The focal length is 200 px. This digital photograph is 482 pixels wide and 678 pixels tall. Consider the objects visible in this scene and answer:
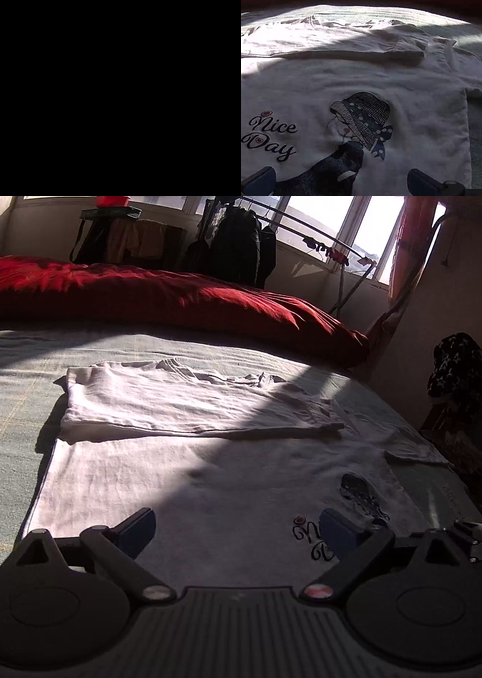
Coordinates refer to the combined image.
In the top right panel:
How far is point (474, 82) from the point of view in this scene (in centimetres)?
26.9

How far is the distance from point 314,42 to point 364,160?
0.255 m

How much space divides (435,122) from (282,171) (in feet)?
0.536

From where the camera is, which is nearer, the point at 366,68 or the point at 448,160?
the point at 448,160

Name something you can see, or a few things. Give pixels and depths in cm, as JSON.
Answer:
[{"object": "white T-shirt", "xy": [321, 88], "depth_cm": 25.1}]

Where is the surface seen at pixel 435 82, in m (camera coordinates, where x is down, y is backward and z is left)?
(-0.022, -0.259, -0.099)

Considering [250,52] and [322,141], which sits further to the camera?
[250,52]

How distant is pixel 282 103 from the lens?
23.1cm

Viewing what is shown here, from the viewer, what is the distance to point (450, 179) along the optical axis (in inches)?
6.35

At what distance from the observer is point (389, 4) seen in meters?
0.600

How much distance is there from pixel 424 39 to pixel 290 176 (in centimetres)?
31.6

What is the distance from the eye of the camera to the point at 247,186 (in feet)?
0.278

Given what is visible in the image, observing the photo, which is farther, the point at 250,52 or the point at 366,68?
the point at 250,52

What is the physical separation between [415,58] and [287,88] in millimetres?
192

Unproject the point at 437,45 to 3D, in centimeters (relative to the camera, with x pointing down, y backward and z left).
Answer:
(-9.9, -35.2, -14.0)

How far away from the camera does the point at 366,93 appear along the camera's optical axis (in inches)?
9.34

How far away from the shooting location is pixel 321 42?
356 mm

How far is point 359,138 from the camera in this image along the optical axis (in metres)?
0.193
